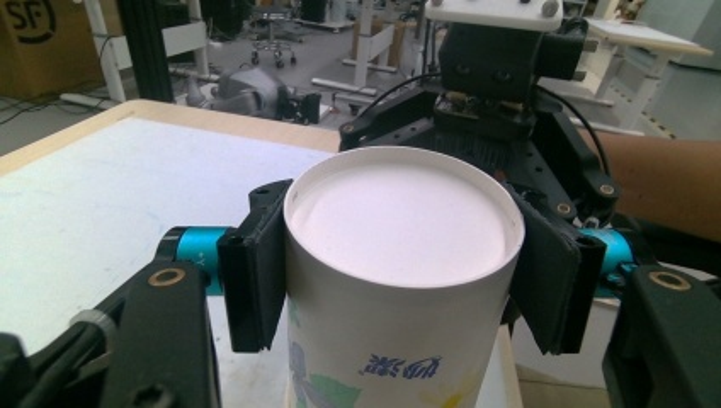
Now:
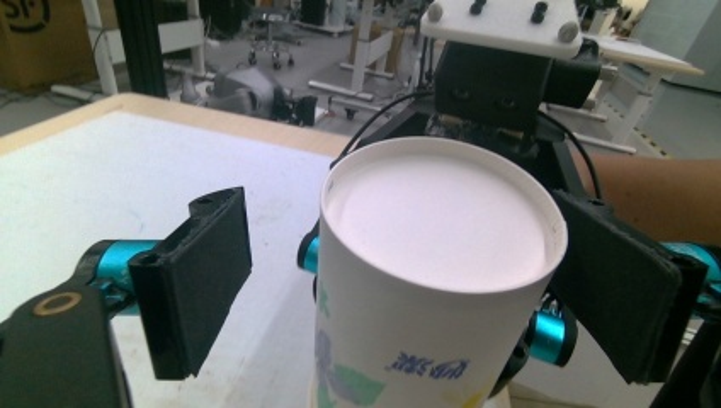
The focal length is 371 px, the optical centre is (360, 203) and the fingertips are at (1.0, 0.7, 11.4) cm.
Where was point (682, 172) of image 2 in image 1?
[685, 151]
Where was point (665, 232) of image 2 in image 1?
[668, 207]
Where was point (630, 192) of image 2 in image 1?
[634, 169]
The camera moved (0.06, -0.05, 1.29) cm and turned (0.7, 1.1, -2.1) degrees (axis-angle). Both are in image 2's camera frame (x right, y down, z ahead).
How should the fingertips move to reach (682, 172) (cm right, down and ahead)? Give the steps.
Same point in image 1: (685, 151)
Lens distortion: small
With the camera's turn undone = (685, 151) rotated by (-0.7, -1.1, 2.1) degrees = (674, 168)
Parallax in x = 674 − 682 = -8 px, too small to triangulate
Estimated depth ≈ 25.8 cm
Right of the camera ≈ 22.7 cm
Down from the camera ≈ -2.2 cm
Offset = (right, down, depth) − fingertips = (22.7, -2.2, 25.8) − (1.0, 0.7, 11.4) = (21.7, -2.9, 14.4) cm
If I closed now, would that point be between the fingertips? no
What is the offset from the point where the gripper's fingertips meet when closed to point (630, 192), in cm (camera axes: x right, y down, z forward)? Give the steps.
Same point in image 1: (634, 169)
Lens distortion: small
With the camera's turn undone = (634, 169) rotated by (-0.7, -1.1, 2.1) degrees = (624, 184)
Parallax in y = 184 − 192 = -8 px, too small to triangulate
Estimated depth ≈ 25.8 cm
Right of the camera ≈ 19.0 cm
Down from the camera ≈ -0.8 cm
Offset = (right, down, depth) − fingertips = (19.0, -0.8, 25.8) − (1.0, 0.7, 11.4) = (18.0, -1.5, 14.4) cm
If I closed now, would that point be between the fingertips? no
